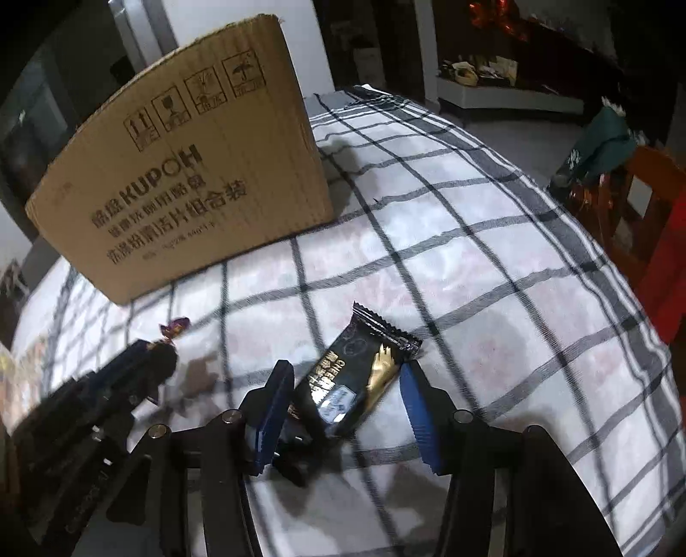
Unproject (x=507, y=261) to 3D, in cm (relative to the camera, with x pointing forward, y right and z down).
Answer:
(14.7, 10.3, -2.2)

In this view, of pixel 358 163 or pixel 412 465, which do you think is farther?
pixel 358 163

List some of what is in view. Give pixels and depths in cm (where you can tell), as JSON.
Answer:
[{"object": "low white shelf", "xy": [506, 97], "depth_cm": 141.5}, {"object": "wooden chair", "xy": [651, 188]}]

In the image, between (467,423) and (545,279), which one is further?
(545,279)

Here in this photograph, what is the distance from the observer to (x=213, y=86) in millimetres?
88

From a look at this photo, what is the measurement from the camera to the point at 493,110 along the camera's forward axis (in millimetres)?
1650

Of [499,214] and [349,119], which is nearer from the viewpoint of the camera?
[499,214]

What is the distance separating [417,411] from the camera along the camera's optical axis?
0.09 metres

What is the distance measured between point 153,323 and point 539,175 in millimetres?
1934

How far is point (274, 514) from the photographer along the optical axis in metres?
0.10

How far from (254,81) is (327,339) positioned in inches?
5.69

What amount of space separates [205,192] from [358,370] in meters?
0.14

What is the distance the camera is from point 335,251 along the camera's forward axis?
177 mm

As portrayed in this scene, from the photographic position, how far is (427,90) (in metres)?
1.87

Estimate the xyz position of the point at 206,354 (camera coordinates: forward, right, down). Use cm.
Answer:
(15.3, -9.2, 3.8)

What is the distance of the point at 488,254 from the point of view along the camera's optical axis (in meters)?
0.15

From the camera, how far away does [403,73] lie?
2045mm

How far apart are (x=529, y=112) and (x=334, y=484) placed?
302.3 centimetres
